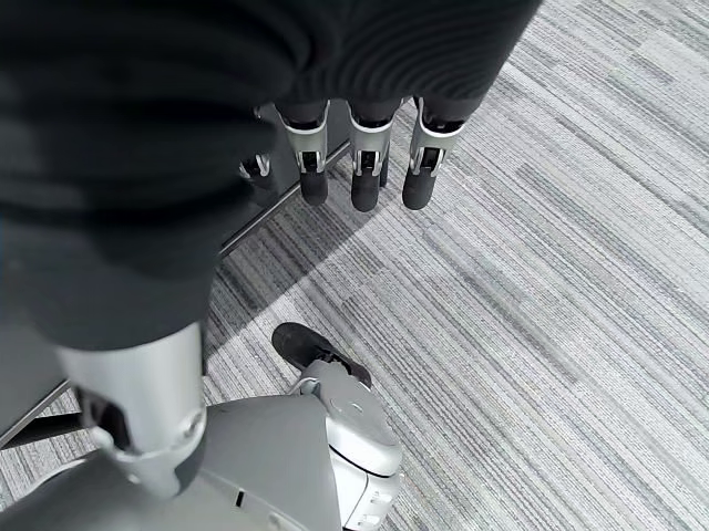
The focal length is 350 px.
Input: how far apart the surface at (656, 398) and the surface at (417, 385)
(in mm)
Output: 338 millimeters
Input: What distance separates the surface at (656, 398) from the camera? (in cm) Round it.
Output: 50 centimeters
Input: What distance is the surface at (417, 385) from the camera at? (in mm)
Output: 559 millimeters
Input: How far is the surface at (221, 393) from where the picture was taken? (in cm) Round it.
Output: 61 centimeters
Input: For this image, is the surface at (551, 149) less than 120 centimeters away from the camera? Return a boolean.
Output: true
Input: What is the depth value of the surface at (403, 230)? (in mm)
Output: 620 millimeters
